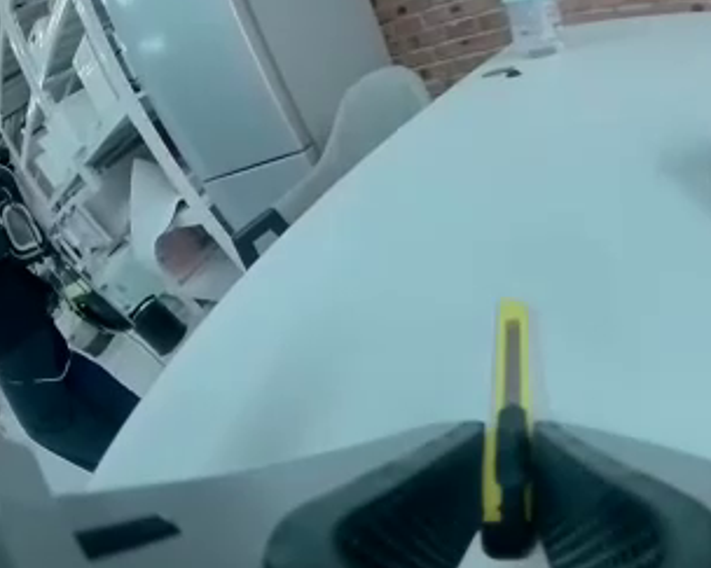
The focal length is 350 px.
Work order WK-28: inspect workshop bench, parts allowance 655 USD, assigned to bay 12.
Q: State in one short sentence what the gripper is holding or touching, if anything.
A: The gripper is holding a yellow and black utility knife.
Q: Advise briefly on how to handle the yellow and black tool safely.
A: Keep the blade retracted
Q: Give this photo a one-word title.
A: Gripped
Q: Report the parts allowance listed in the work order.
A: 655 USD
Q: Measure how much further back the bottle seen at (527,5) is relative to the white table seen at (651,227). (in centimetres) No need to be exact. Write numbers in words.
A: Thirty centimetres.
